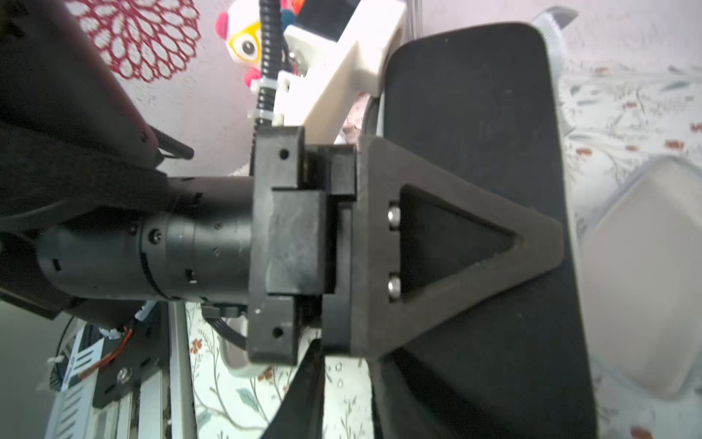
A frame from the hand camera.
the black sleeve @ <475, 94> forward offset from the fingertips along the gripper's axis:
0.061 m
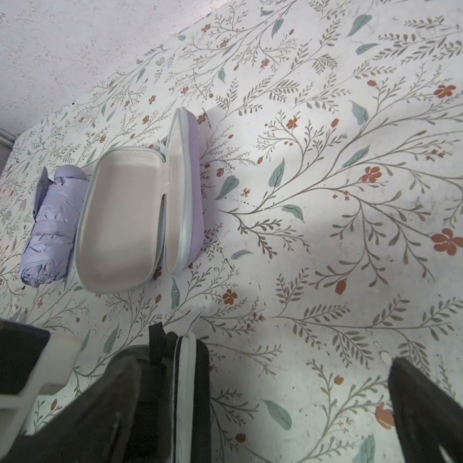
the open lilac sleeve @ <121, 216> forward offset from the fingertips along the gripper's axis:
0.225 m
